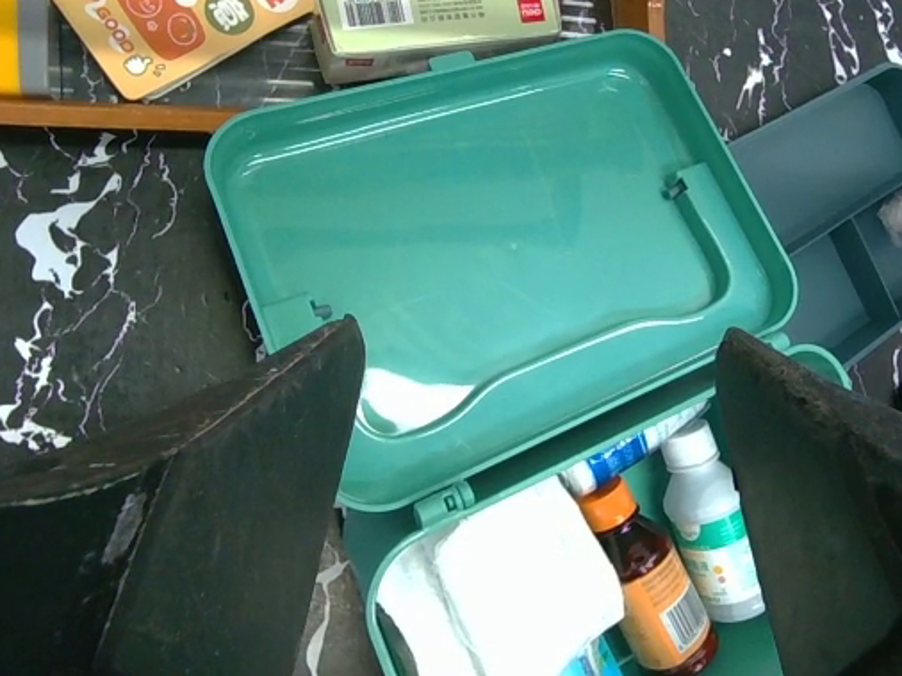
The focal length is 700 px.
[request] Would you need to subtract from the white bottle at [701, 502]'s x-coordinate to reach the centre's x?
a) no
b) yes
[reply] b
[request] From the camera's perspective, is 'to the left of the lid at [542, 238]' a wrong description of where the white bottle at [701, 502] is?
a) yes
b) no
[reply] a
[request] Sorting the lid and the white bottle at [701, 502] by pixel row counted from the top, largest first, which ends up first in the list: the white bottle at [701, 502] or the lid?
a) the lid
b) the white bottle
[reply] b
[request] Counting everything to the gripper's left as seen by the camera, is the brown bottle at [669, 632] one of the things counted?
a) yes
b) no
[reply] b
